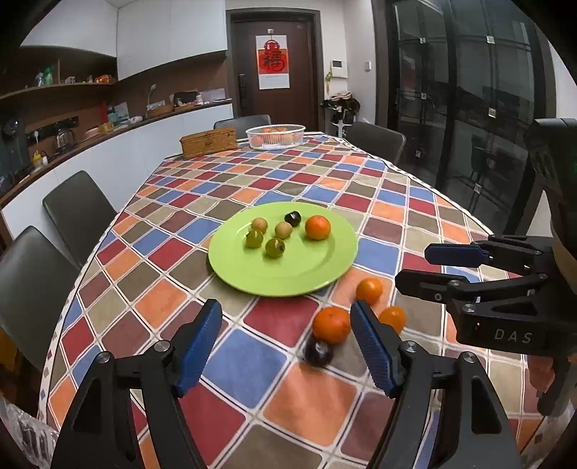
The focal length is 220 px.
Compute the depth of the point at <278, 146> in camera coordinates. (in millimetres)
865
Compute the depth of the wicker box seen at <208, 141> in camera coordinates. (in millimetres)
862
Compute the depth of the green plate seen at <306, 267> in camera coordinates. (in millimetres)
298
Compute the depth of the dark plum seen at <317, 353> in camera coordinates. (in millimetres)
184
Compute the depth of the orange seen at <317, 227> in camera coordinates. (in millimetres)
327
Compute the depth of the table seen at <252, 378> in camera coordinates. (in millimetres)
185
